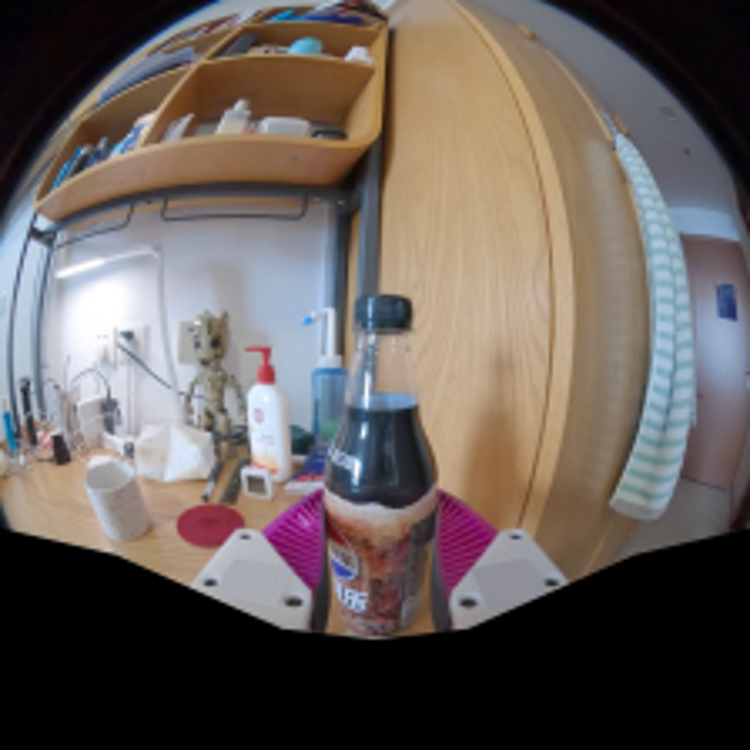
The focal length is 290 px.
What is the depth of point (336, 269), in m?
0.61
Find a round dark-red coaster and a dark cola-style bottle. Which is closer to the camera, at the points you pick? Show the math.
Round dark-red coaster: at (202, 523), depth ≈ 26.5 cm
Dark cola-style bottle: at (380, 473), depth ≈ 10.0 cm
Compare the depths: 10.0 < 26.5
Answer: dark cola-style bottle
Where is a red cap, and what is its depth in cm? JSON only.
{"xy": [266, 373], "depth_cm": 39.3}
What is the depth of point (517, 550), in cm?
7.7
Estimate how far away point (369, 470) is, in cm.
10.1
